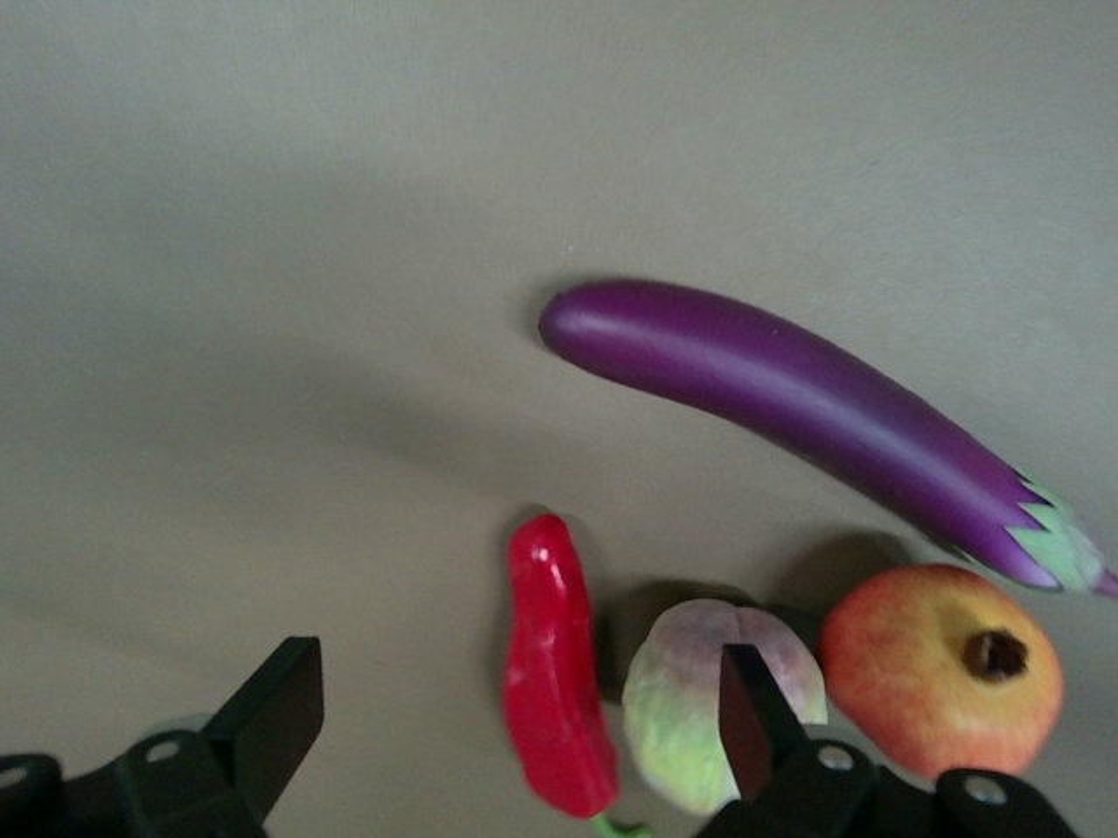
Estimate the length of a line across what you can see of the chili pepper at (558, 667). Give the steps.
Actual size ≈ 3.6 cm
Edges: (504, 677), (594, 661)
Size in the image = sqrt((594 - 504)^2 + (677 - 661)^2) = 91 px
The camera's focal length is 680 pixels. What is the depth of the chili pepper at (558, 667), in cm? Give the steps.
Distance = focal length * actual size / size in the image = 680 * 3.6 / 91 = 26.9 cm
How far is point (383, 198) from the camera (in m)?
0.24
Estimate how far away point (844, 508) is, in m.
0.27
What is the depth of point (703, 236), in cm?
24.4
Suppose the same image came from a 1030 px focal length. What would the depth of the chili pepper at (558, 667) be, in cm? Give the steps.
Distance = focal length * actual size / size in the image = 1030 * 3.6 / 91 = 40.7 cm
